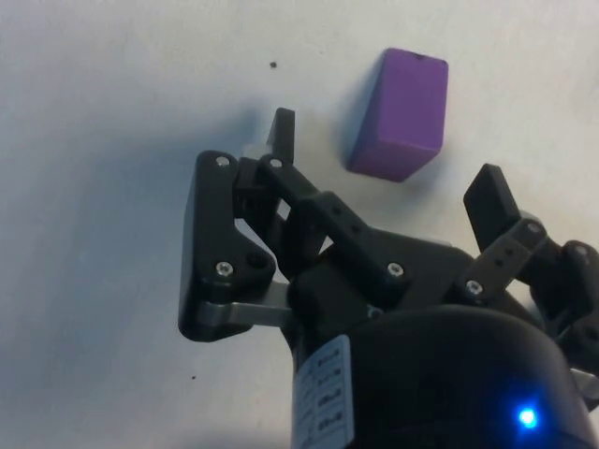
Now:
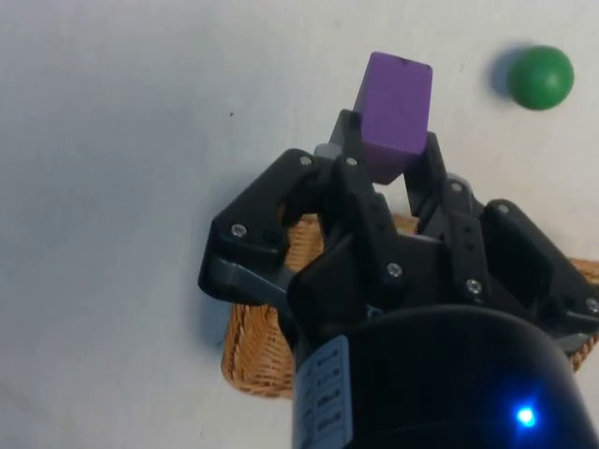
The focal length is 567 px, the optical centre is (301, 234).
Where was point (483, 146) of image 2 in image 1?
hidden
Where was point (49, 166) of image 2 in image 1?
out of view
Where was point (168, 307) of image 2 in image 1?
out of view
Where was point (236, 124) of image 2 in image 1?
[200, 387]
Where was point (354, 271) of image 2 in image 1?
moved
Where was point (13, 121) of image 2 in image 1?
out of view
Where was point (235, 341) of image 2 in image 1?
out of view
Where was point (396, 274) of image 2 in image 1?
moved
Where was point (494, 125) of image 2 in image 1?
hidden
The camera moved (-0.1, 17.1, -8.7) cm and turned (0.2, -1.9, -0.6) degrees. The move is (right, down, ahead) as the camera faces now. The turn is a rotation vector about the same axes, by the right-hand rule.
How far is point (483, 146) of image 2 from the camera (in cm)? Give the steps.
In image 1: hidden, so can't triangulate
Depth by eye: about 44.5 cm
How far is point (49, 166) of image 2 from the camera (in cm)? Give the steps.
In image 1: out of view, so can't triangulate
Depth by eye: about 43.2 cm
